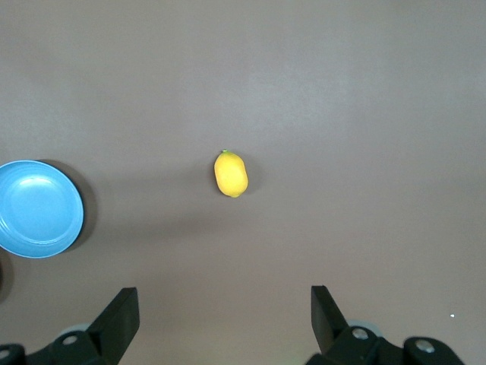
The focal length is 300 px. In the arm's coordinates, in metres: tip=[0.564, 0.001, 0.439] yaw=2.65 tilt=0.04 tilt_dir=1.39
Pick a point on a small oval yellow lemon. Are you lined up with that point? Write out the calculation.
Small oval yellow lemon: at (231, 179)
Spot straight below the gripper: (234, 183)
Gap right in the picture ~ -0.003 m
Gap up in the picture ~ 0.008 m
Picture right, in the arm's axes = (cos(yaw), sin(yaw)) = (cos(2.65), sin(2.65)) = (-0.882, 0.472)
Picture up, in the arm's axes = (-sin(yaw), cos(yaw)) = (-0.472, -0.882)
Move = gap right * picture right + gap up * picture up = -0.003 * (-0.882, 0.472) + 0.008 * (-0.472, -0.882) = (-0.001, -0.008) m
New position = tip + move = (0.564, 0.001) + (-0.001, -0.008) = (0.563, -0.007) m
Distance to move = sqrt((-0.001)**2 + (-0.008)**2) = 0.008 m
Lined up (within 0.02 m)? 0.008 < 0.02, so yes
